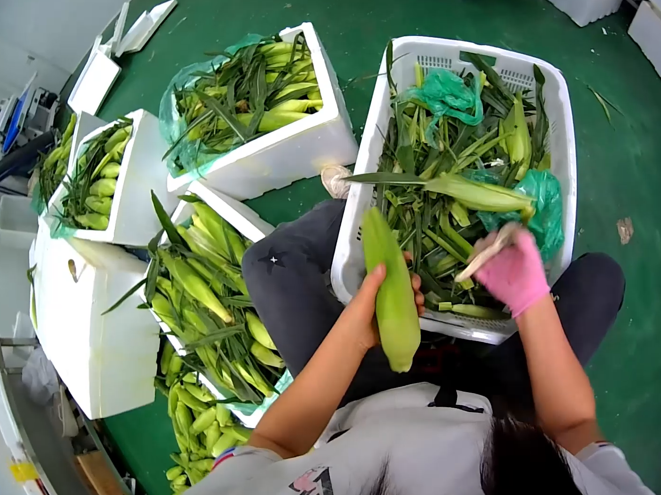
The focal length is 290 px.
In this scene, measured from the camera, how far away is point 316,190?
1.035 metres

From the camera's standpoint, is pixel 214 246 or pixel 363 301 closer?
pixel 363 301

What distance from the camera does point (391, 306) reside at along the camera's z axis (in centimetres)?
36.9

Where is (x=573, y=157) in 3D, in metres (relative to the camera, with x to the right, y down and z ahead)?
(0.529, -0.189, 0.443)

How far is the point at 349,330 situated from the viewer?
0.381 metres

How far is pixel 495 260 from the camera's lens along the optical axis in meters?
0.435

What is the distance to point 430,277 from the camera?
63.5cm

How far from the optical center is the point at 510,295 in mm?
359

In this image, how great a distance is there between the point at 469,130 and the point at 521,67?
24.6cm

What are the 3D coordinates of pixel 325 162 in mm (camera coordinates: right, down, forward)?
(-17, -277, 925)

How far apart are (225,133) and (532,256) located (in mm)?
817

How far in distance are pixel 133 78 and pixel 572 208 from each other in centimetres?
266.1

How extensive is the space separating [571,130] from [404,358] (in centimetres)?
60.1

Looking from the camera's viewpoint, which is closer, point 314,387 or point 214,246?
point 314,387

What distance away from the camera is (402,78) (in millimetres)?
689

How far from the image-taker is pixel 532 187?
0.472 meters

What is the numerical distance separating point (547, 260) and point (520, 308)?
8.49 inches

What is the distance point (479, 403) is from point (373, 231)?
0.956 ft

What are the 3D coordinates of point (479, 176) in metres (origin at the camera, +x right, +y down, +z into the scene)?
(0.334, -0.155, 0.574)

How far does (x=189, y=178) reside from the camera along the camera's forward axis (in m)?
0.797
